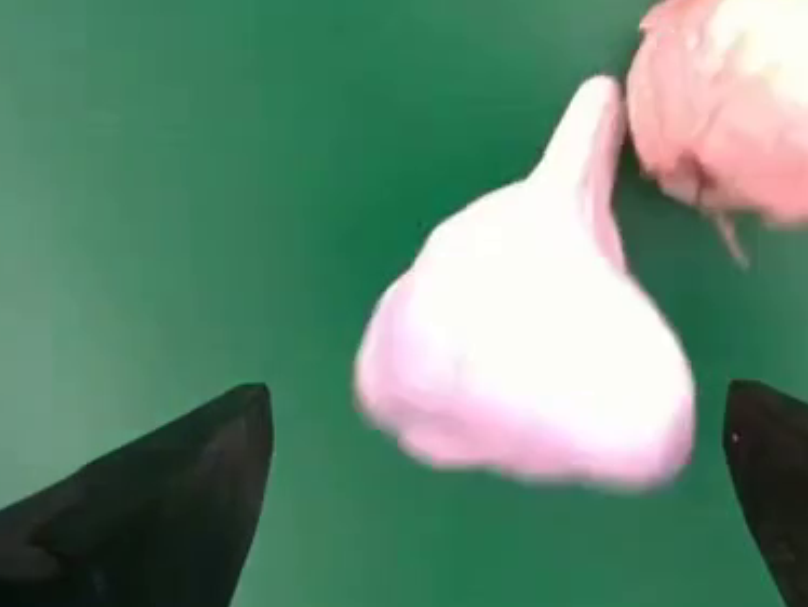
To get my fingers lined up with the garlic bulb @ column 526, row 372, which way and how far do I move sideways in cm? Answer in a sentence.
The side-to-side move that centers the gripper on the garlic bulb @ column 526, row 372 is 0.3 centimetres to the right.
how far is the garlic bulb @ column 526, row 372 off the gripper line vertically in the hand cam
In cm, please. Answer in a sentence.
The TCP, moving up or down in the tool frame to center on the garlic bulb @ column 526, row 372, needs to go 0.9 centimetres up.
